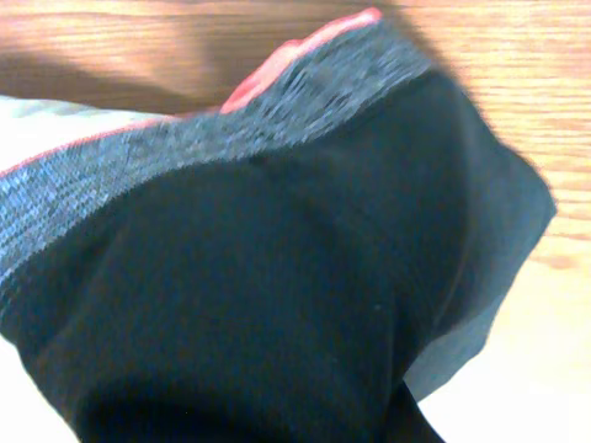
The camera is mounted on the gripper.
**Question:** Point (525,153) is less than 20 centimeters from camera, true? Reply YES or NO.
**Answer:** NO.

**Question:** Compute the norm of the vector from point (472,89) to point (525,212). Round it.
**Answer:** About 9 centimeters.

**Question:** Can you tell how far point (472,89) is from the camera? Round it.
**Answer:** About 27 centimeters.

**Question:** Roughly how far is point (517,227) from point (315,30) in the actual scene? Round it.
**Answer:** About 20 centimeters.

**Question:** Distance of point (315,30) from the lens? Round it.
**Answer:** About 28 centimeters.

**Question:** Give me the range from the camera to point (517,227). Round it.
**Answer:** About 26 centimeters.

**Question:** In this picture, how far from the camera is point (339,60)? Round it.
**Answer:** About 26 centimeters.

